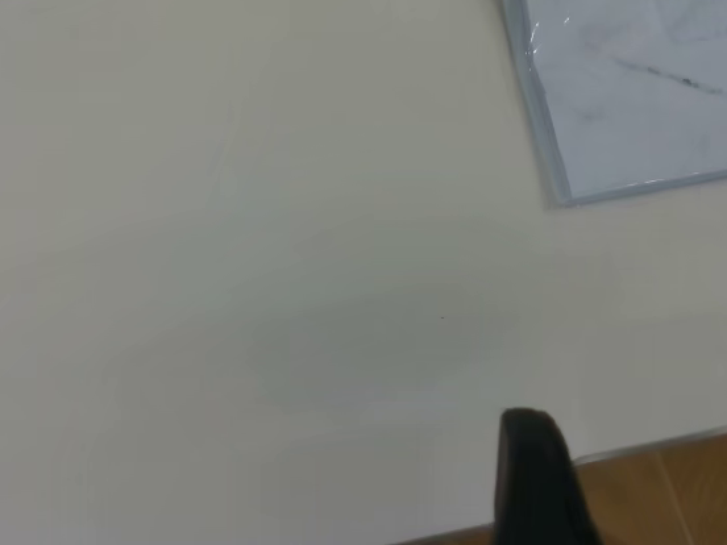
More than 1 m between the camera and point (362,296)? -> no
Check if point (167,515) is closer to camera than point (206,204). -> yes
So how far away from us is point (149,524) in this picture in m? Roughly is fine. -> 0.46 m
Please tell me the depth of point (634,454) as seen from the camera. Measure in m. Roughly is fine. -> 0.48 m
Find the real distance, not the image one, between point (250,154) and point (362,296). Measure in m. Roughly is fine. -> 0.13 m
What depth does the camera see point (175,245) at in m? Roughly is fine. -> 0.54 m
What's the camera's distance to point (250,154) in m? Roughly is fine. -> 0.56 m
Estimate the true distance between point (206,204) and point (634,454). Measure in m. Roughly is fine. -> 0.32 m
